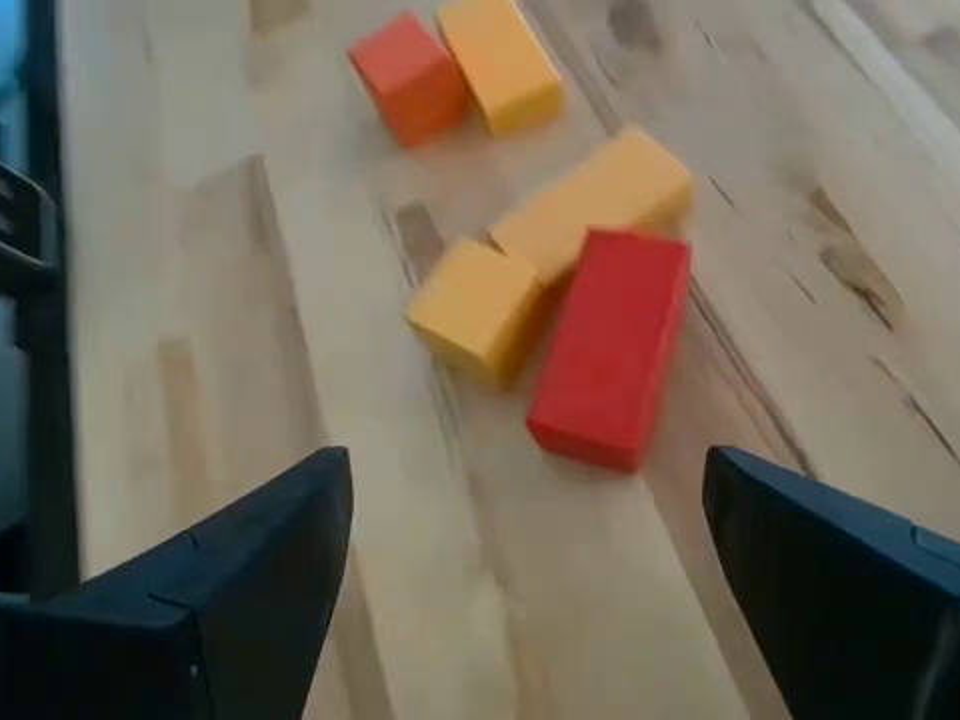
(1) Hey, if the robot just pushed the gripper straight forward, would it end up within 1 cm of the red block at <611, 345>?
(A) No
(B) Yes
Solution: A
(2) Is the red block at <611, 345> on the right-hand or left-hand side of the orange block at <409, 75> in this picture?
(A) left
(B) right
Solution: B
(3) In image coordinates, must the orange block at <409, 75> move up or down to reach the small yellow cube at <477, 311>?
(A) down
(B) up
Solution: A
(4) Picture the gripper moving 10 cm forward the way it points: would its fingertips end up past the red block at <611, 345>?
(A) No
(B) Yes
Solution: B
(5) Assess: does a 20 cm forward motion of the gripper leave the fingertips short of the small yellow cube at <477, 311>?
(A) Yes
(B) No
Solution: B
